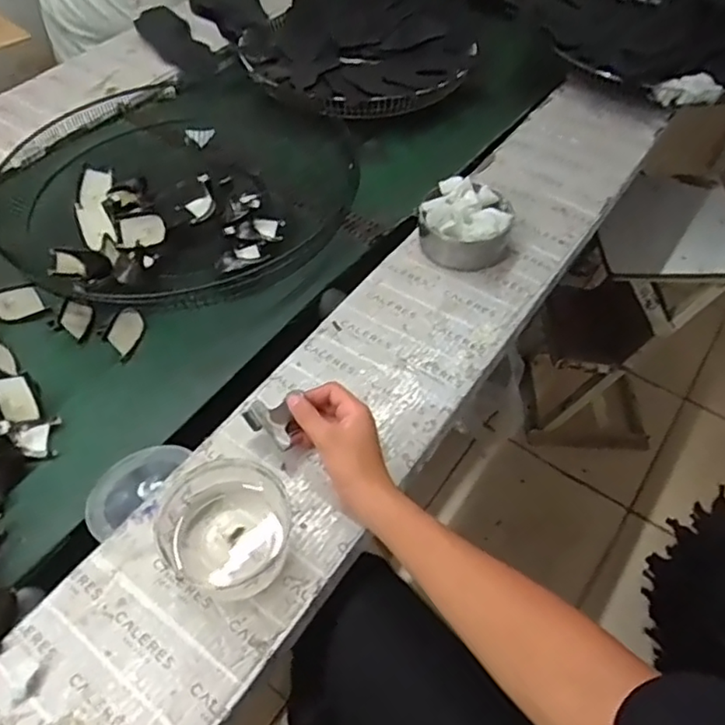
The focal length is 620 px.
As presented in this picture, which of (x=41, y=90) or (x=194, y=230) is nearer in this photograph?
(x=194, y=230)

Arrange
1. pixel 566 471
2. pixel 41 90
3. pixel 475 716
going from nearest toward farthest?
pixel 475 716
pixel 41 90
pixel 566 471

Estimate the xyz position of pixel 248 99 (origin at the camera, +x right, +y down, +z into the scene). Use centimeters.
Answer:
(-19.8, -45.7, 108.3)

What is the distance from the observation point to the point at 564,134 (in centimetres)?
102.6

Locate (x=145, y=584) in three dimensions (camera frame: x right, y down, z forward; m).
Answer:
(-0.200, 0.205, 0.575)

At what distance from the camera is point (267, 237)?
839 mm

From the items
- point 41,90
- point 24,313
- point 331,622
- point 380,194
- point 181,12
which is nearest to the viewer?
point 331,622

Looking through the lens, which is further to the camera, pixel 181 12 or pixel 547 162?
pixel 181 12

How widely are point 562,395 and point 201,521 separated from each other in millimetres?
1305

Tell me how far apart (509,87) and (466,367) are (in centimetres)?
72.1

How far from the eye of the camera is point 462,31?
1228 mm

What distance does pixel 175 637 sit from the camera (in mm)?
546

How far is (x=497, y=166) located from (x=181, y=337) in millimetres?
551

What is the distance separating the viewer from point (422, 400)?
69.8cm

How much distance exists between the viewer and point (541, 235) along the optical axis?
0.86m

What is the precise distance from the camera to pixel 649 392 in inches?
67.55

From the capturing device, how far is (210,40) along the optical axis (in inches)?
48.57

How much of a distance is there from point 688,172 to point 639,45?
0.44 meters

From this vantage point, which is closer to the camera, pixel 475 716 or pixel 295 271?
pixel 475 716

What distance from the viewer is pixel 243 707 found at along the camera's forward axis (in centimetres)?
122.1

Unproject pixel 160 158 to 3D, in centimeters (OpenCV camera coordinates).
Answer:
(-31.6, -32.0, 97.5)

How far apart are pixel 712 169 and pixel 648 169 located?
0.17 metres

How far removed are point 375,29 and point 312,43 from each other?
0.18m
